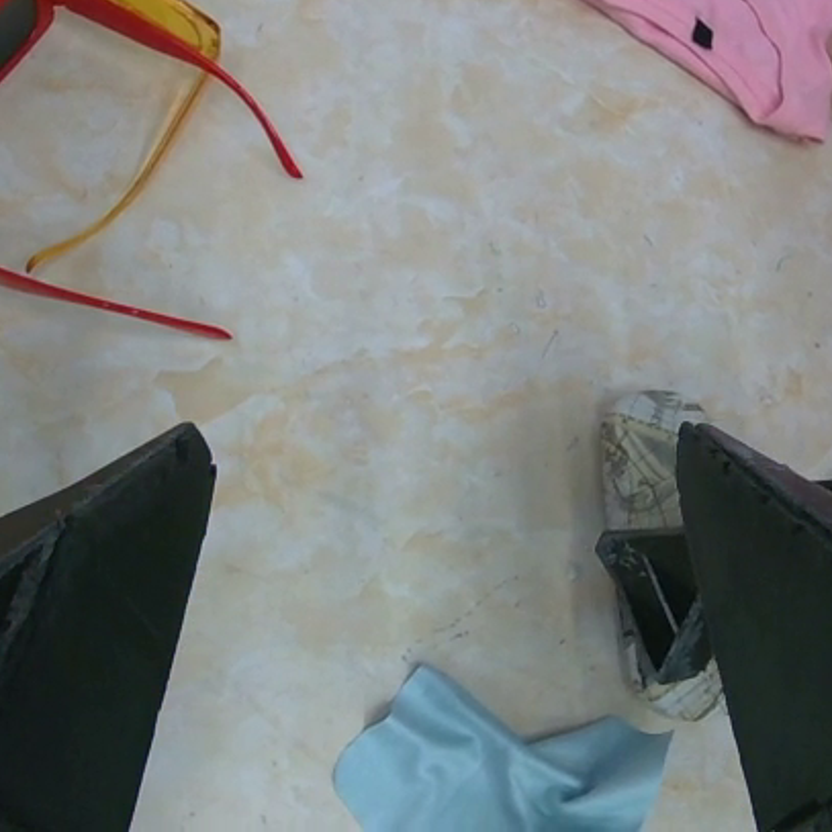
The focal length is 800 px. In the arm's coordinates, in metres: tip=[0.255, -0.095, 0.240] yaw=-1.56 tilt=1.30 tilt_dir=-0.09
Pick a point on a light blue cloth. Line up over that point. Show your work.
Light blue cloth: at (436, 769)
Spot straight below the gripper: (270, 581)
Gap right in the picture ~ 0.076 m
Gap up in the picture ~ -0.075 m
Picture right, in the arm's axes = (cos(yaw), sin(yaw)) = (cos(-1.56), sin(-1.56)) = (0.011, -1.000)
Picture up, in the arm's axes = (-sin(yaw), cos(yaw)) = (1.000, 0.011)
Move = gap right * picture right + gap up * picture up = 0.076 * (0.011, -1.000) + (-0.075) * (1.000, 0.011) = (-0.074, -0.077) m
New position = tip + move = (0.255, -0.095) + (-0.074, -0.077) = (0.181, -0.172) m
Length of the move = sqrt((-0.074)**2 + (-0.077)**2) = 0.107 m
Lined up before the move (within 0.02 m)? 0.107 >= 0.02, so no
